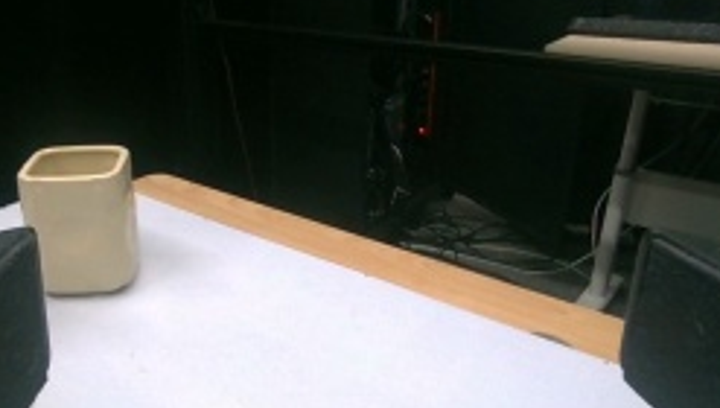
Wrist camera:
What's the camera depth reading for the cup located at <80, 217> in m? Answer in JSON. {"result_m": 0.472}
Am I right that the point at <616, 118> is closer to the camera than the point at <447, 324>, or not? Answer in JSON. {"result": false}
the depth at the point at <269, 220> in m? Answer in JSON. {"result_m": 0.709}
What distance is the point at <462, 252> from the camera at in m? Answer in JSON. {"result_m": 2.140}
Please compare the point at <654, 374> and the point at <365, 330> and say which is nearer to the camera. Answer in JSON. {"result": "point at <654, 374>"}
